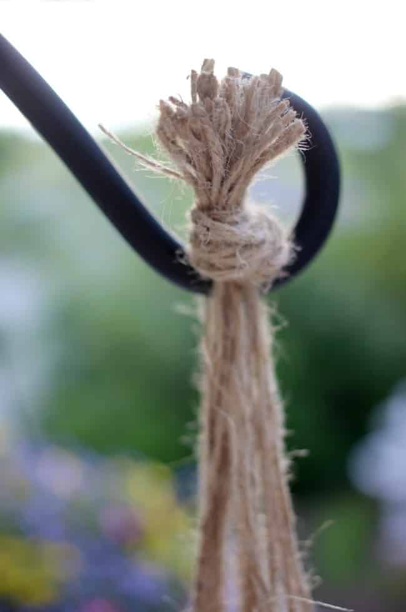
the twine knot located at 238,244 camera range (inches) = 10.7
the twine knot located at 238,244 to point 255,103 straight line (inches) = 1.6
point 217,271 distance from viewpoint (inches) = 10.9
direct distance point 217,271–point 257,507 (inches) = 2.7
